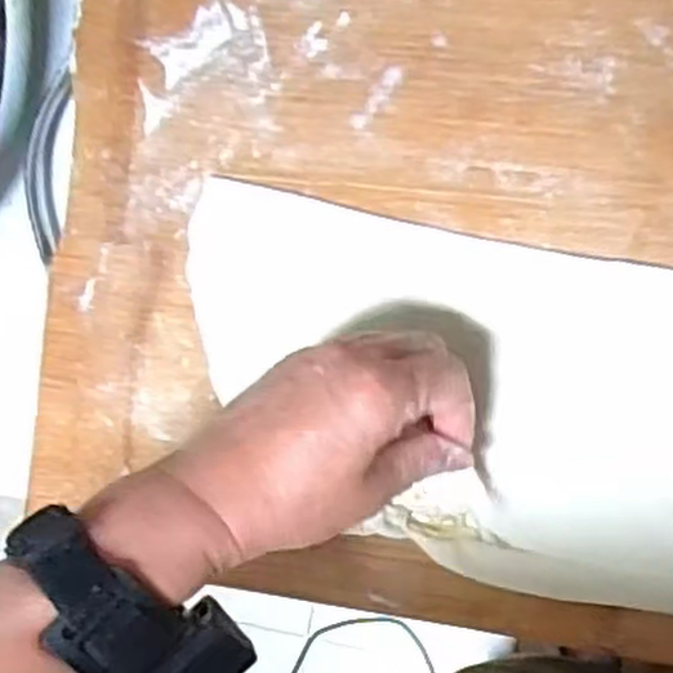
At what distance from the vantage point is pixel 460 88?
460 mm

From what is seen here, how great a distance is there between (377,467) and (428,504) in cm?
7.9

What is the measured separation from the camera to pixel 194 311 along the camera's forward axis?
487mm

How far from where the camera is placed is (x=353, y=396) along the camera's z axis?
360mm

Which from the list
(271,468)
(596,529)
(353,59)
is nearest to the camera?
(271,468)

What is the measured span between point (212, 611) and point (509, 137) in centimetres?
25.5

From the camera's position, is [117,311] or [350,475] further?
[117,311]

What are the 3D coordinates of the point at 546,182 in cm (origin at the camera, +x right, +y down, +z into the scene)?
(9.9, -7.0, 44.5)

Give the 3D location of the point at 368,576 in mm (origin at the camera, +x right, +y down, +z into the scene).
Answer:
(16, 119, 449)

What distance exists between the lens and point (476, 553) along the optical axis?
434 mm

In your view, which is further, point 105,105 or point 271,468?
point 105,105

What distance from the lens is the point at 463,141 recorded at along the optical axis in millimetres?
458

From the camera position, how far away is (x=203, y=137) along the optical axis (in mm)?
494

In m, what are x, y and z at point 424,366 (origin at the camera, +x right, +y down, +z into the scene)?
(0.037, 0.013, 0.382)

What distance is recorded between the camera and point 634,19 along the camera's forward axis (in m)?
0.44

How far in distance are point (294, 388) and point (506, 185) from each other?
0.505 ft

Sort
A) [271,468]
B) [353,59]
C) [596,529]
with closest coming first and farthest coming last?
[271,468]
[596,529]
[353,59]

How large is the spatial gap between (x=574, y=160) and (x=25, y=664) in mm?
314

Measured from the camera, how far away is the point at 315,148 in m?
0.48

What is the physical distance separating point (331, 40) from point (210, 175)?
8.8 centimetres

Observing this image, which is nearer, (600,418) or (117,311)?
(600,418)

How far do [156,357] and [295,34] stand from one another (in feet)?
0.56

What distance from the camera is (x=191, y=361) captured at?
48.6cm
